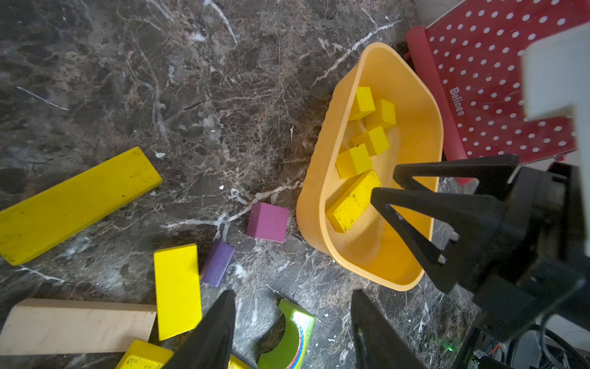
Q: What's the planar correction from the current tool axis to the long scuffed yellow plank seen at [97, 191] in centimeters? Return JSON. Count right and down as positive.
A: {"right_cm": -13.6, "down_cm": -1.9}
Q: How far are the fingers' ends from the short yellow block seen at [351, 204] in centimeters? Return JSON.
A: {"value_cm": 17.5}
Q: How far forward along the gripper's pointing direction does the long scuffed yellow plank seen at [97, 191] sit relative to the gripper's fingertips in centimeters? Return JSON.
A: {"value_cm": 6.4}
